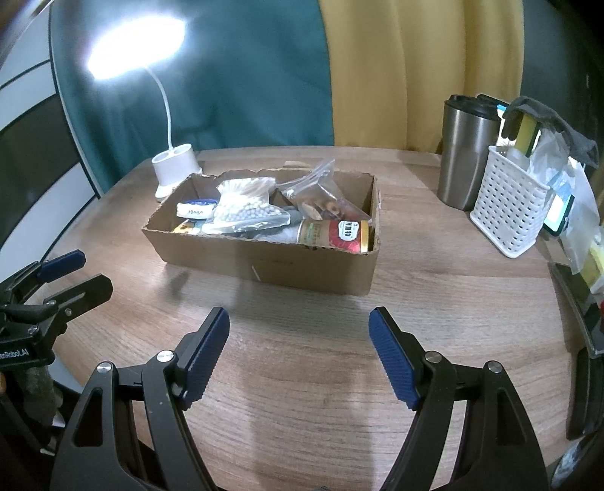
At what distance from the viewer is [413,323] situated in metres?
0.190

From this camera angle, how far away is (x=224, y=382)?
0.560 feet

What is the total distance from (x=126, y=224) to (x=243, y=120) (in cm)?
34.7

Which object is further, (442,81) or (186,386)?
(442,81)

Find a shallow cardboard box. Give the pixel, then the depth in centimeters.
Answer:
(264, 261), 20.6 centimeters

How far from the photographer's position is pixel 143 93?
0.419 m

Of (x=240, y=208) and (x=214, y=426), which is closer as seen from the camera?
(x=214, y=426)

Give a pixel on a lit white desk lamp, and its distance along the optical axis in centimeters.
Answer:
(174,170), 39.9 centimeters

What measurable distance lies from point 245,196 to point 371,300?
165 millimetres

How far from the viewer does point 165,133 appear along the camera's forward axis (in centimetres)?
52.8

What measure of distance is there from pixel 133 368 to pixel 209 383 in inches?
5.21

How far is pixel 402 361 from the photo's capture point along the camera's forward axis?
7.2 cm

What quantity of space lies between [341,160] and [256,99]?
233mm

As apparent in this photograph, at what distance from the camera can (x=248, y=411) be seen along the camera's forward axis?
0.152 metres

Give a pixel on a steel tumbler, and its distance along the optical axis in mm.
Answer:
(468, 155), 231 mm

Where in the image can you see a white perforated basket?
(510, 204)

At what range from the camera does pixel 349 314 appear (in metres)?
0.207

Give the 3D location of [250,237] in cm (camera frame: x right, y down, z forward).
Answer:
(-4.9, -1.0, 23.0)

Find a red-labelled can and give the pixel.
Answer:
(334,236)

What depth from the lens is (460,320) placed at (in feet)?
0.593

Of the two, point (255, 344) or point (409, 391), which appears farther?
point (255, 344)

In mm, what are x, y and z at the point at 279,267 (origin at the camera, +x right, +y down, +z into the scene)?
(-18, 18, 208)
